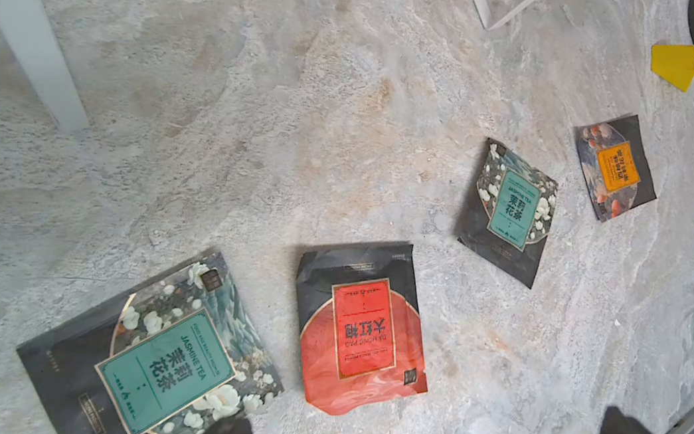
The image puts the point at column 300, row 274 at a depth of 26 cm.
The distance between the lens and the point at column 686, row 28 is 43 cm.
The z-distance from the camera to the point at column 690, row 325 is 38 cm.
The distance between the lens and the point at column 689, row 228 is 39 cm.
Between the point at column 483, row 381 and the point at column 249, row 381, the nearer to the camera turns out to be the point at column 249, row 381.
